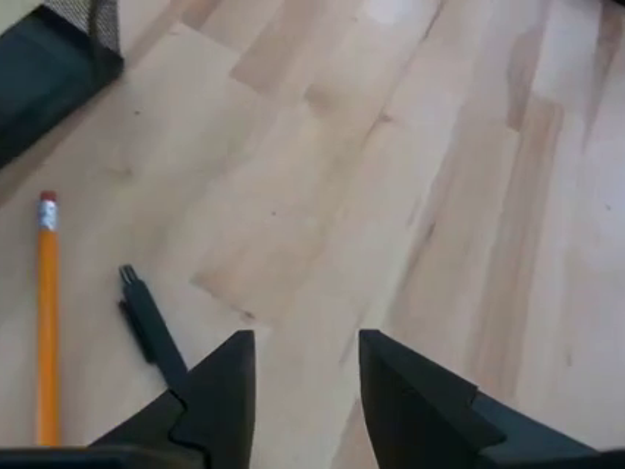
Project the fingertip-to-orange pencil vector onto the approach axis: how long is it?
Still 2.2 in.
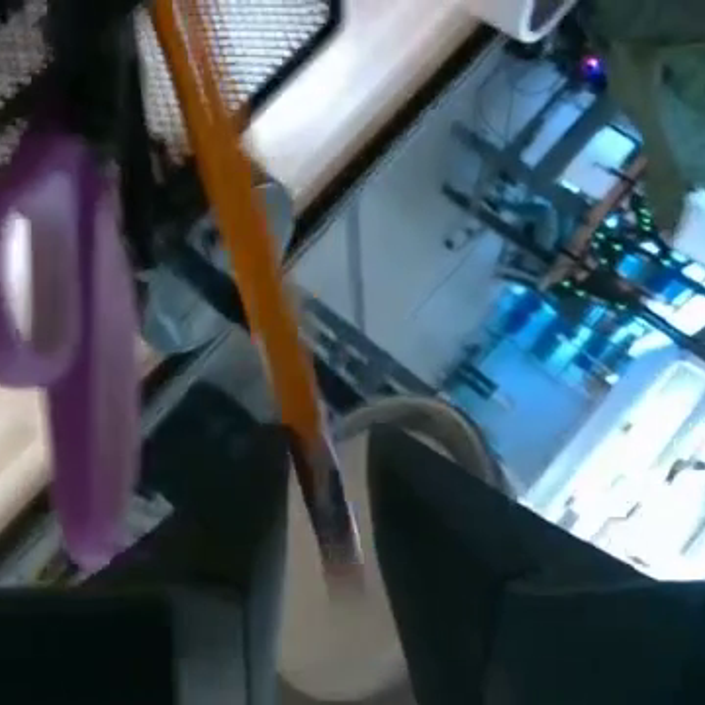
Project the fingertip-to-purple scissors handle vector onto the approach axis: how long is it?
Still 0.7 in.
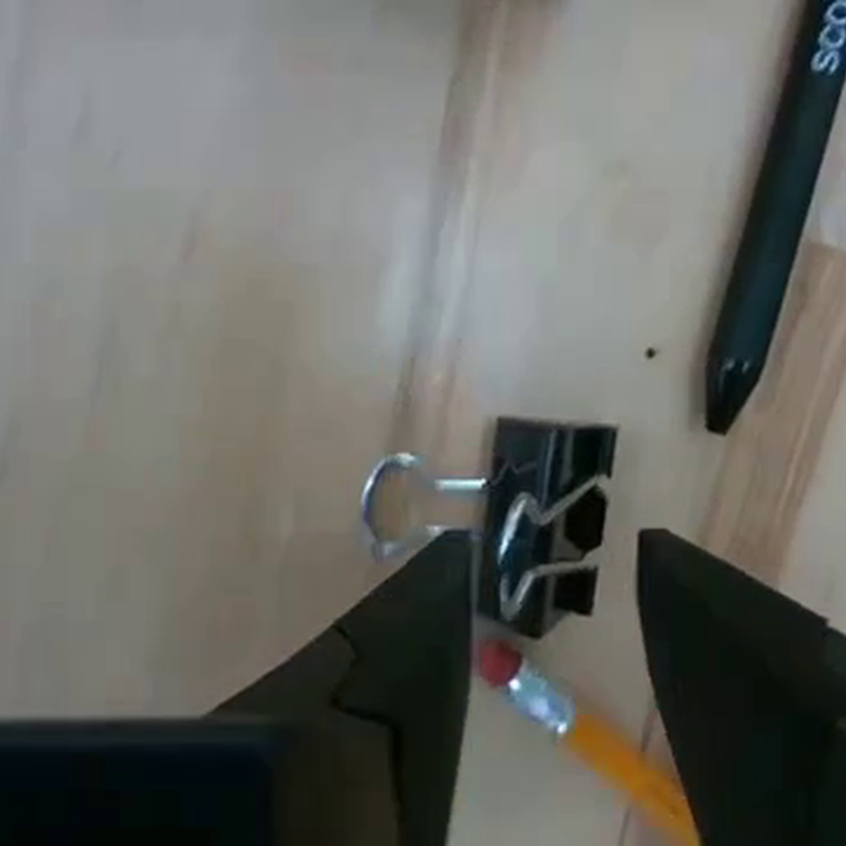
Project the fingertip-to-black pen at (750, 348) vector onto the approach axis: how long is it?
Still 1.3 in.
